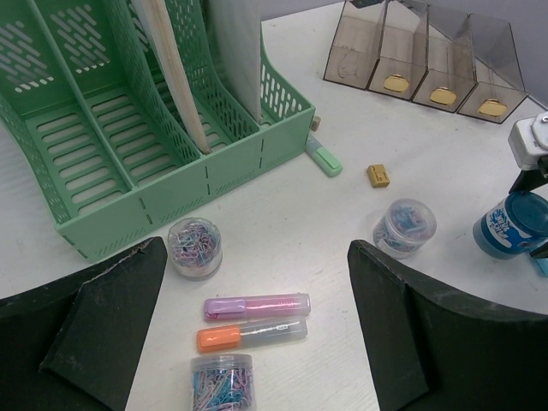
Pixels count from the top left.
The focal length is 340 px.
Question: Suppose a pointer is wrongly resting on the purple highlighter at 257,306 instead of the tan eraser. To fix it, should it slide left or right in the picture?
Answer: Right

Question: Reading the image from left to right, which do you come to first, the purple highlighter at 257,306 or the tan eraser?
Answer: The purple highlighter

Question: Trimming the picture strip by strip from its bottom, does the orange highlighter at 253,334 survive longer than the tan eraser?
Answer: No

